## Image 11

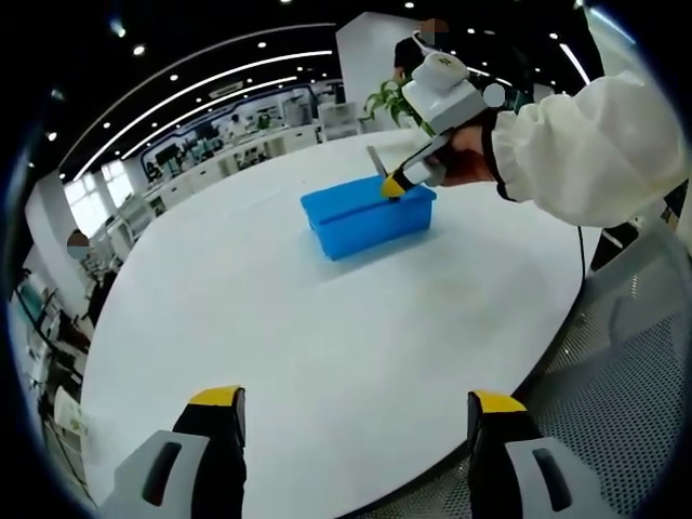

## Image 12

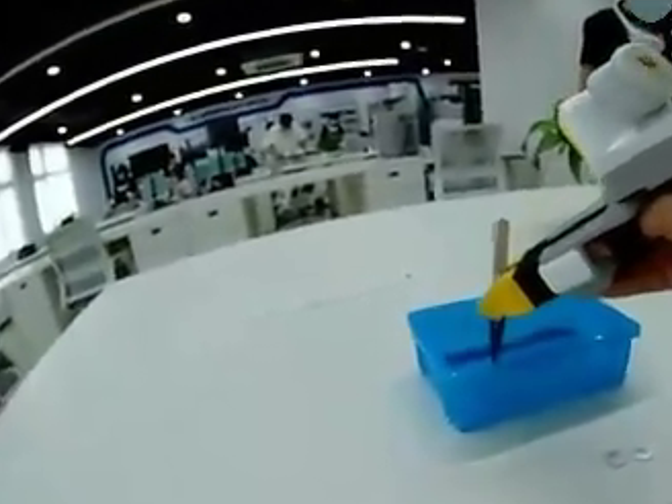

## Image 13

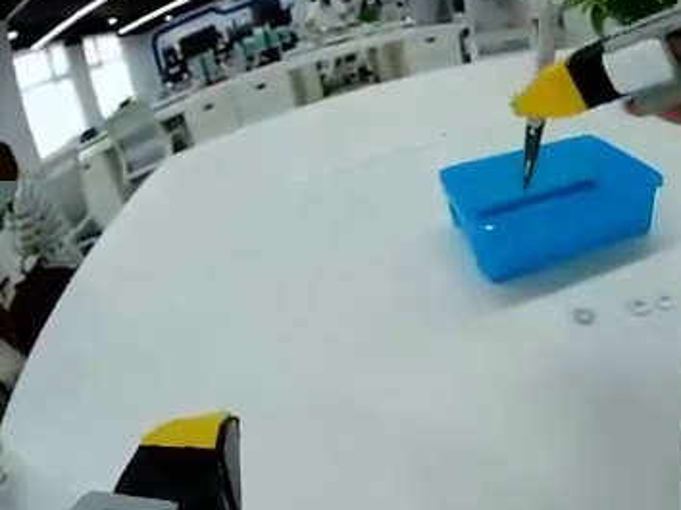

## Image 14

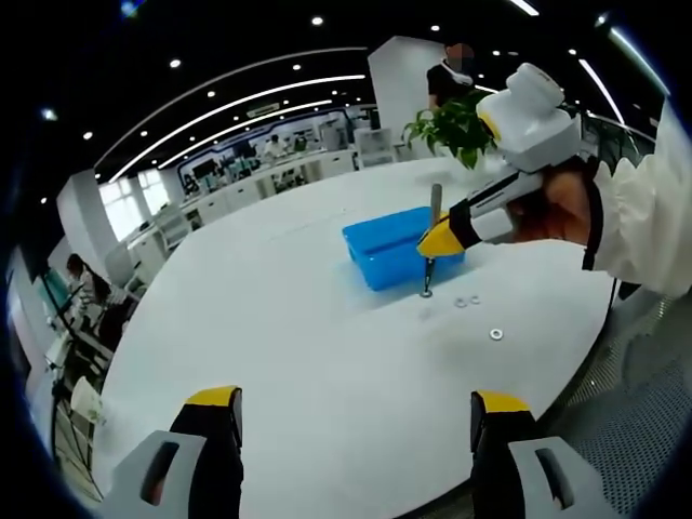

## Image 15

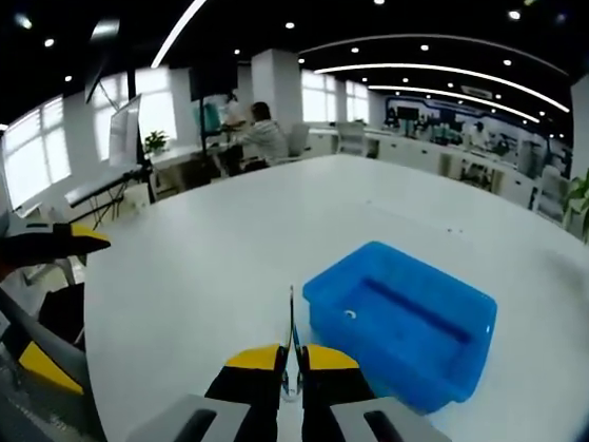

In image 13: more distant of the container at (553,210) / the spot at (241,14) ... the spot at (241,14)
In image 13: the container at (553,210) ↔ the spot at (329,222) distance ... 25.6cm
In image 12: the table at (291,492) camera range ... 26.0cm
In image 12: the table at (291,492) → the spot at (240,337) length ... 29.2cm
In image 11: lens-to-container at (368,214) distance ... 26.1cm
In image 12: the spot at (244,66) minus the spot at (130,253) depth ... 263.2cm
